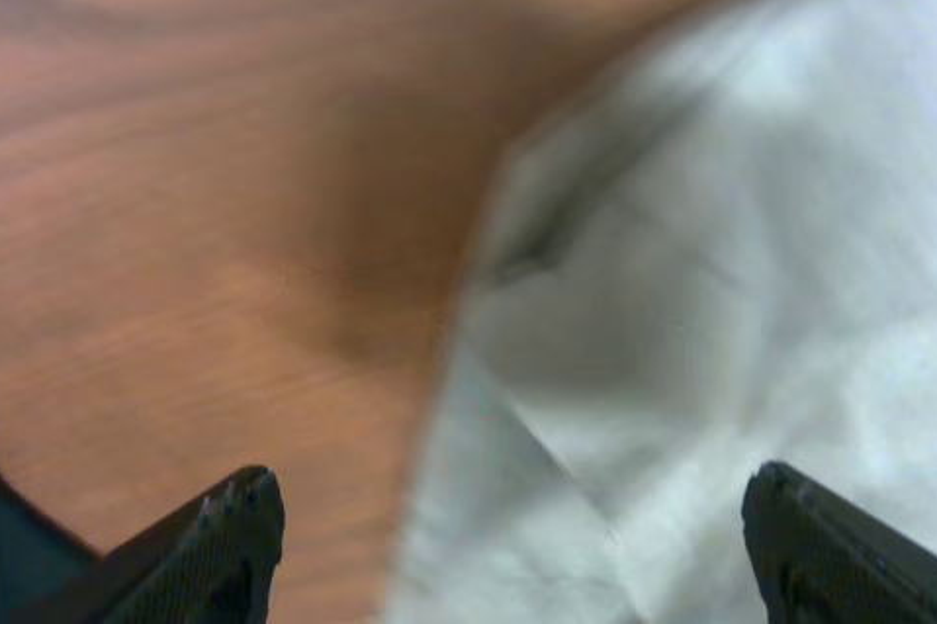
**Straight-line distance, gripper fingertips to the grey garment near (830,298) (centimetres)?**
Distance is 11 cm.

